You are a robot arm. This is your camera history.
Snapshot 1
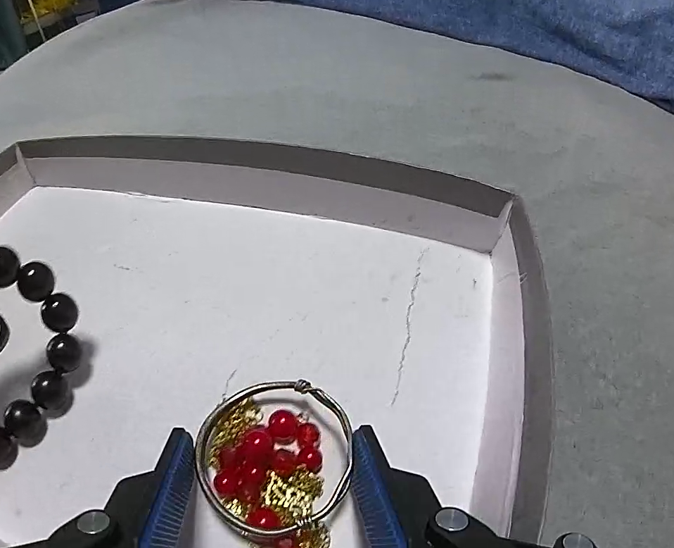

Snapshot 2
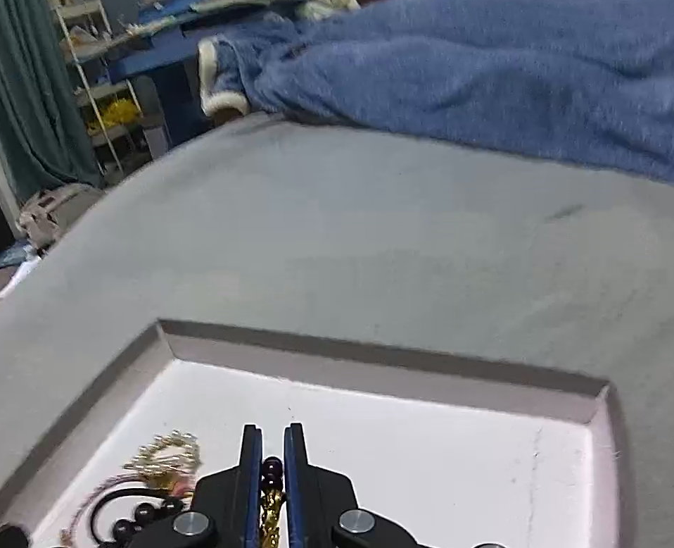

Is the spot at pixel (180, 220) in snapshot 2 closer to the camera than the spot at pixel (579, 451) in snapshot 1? no
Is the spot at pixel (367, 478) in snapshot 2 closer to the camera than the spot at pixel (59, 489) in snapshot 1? no
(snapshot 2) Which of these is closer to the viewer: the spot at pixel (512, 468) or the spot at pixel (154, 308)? spot at pixel (512, 468)
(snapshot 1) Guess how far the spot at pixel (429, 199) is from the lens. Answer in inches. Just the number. 7.3
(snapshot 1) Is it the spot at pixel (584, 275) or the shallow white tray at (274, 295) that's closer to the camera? shallow white tray at (274, 295)
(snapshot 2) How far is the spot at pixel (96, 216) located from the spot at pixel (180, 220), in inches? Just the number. 6.2
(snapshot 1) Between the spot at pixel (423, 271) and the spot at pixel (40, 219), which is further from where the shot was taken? spot at pixel (40, 219)
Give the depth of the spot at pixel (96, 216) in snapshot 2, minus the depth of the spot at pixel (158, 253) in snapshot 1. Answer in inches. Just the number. 14.5
